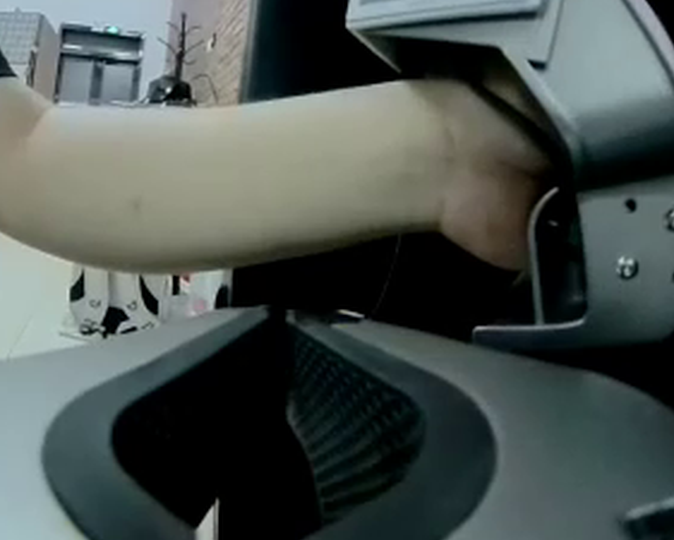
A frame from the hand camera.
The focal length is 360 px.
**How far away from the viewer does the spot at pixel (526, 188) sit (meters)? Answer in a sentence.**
The spot at pixel (526, 188) appears at a camera distance of 0.122m.

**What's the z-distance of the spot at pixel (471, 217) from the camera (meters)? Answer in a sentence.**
Seen from the camera, the spot at pixel (471, 217) lies at a depth of 0.132m.

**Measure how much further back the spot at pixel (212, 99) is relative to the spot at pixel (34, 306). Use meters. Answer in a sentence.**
With the spot at pixel (34, 306) set to zero depth, the spot at pixel (212, 99) sits at 0.705m.

